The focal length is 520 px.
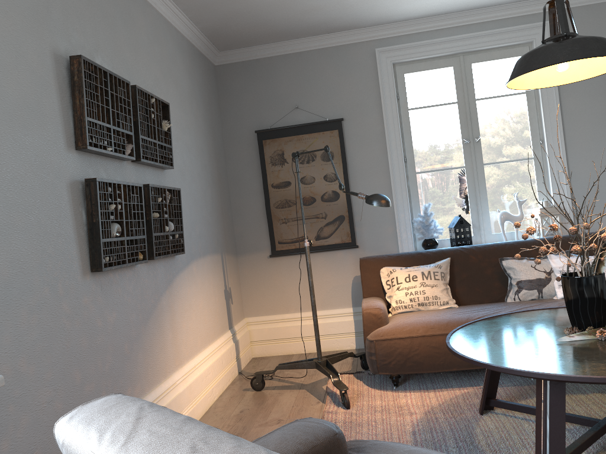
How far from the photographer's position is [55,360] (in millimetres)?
1999

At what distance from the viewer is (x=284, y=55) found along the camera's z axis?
4654 mm

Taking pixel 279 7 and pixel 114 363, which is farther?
pixel 279 7

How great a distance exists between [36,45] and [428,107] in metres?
3.26

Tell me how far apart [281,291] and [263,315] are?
0.27 metres

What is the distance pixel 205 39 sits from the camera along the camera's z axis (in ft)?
14.1

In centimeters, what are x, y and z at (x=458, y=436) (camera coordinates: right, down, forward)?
(75, 102, 252)

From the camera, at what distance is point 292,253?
4625mm

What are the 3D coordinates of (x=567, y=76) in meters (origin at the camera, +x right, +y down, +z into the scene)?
(1.29, -0.72, 2.56)

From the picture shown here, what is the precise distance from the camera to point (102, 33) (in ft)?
8.80

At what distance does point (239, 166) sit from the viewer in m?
4.72

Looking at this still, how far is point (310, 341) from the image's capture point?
15.1 ft

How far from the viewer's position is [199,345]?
353cm

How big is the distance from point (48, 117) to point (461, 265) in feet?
9.50

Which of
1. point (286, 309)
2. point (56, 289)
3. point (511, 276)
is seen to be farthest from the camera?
point (286, 309)

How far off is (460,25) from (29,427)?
4216 millimetres

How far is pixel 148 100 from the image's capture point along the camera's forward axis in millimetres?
3000

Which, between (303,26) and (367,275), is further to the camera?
(303,26)

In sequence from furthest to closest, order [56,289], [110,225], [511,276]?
[511,276]
[110,225]
[56,289]

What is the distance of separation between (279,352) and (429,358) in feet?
5.85

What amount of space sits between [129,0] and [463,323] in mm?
2772

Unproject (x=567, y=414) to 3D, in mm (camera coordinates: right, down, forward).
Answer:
(1256, 904, 2488)

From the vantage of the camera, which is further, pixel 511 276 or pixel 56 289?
pixel 511 276
